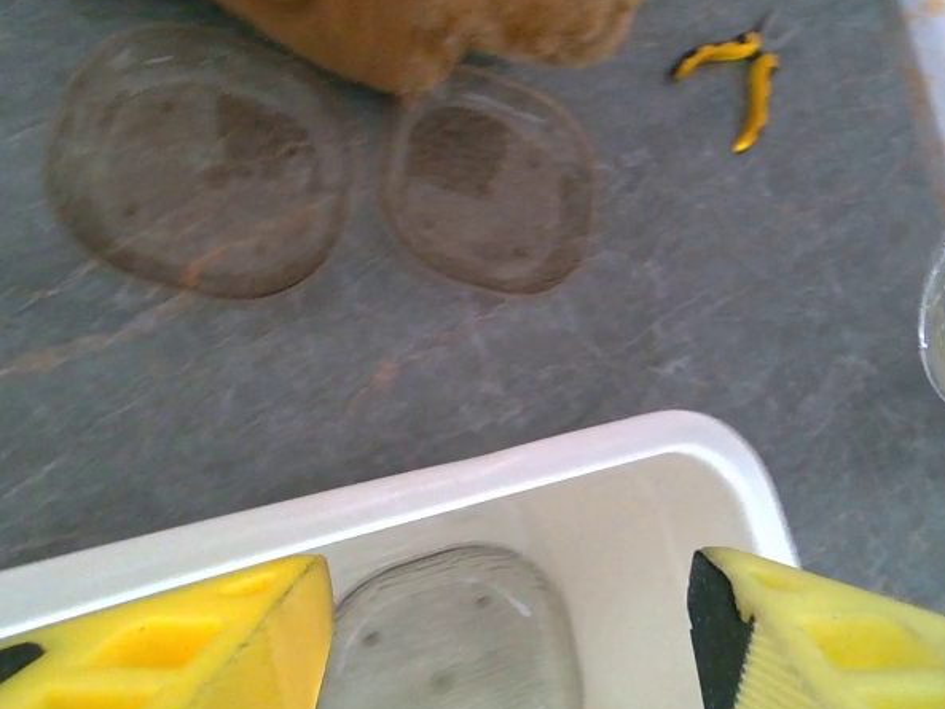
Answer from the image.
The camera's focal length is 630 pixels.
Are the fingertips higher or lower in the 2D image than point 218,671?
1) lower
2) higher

2)

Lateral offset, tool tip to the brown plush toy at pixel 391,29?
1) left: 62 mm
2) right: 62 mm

1)

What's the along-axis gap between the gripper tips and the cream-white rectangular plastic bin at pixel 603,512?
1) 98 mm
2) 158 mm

2)

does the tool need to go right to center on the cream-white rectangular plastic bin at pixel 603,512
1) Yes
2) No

1)

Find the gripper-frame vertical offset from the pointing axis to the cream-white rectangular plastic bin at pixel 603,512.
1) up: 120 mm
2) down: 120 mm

2)

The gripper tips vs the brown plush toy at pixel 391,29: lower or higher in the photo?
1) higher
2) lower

2)

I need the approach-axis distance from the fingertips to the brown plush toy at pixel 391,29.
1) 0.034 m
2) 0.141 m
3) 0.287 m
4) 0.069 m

3)

